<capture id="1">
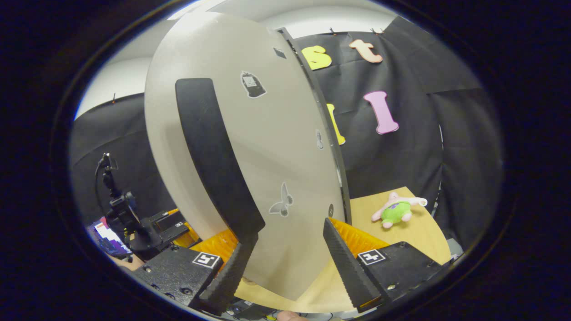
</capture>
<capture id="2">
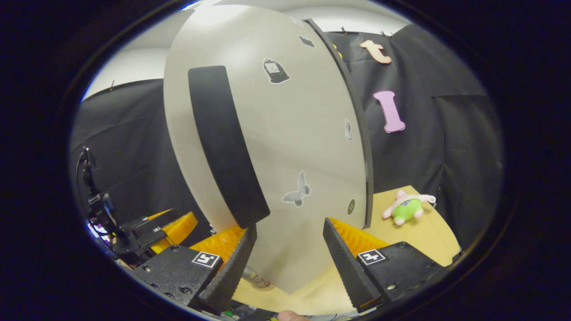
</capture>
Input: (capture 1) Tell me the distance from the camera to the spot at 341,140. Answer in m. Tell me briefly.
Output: Looks like 0.794 m.
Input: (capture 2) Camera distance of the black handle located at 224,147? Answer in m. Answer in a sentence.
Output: The black handle located at 224,147 sits about 0.097 m away.
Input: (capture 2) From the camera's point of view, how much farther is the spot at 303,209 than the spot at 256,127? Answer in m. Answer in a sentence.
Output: I'd say 0.043 m.
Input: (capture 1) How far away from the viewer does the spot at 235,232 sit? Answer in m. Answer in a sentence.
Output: It's 0.091 m away.
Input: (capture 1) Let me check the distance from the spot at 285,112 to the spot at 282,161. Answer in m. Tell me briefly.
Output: roughly 0.087 m
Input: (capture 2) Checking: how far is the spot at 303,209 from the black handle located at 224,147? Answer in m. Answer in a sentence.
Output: It's about 0.141 m.
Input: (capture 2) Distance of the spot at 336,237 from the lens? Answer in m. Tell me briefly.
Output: About 0.099 m from the camera.
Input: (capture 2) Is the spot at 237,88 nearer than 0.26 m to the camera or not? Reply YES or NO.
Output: YES.
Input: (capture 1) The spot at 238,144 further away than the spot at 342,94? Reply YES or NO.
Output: NO.
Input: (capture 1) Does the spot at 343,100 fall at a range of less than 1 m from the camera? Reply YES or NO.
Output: YES.
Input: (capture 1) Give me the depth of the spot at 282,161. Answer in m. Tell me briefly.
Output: Maybe 0.182 m.
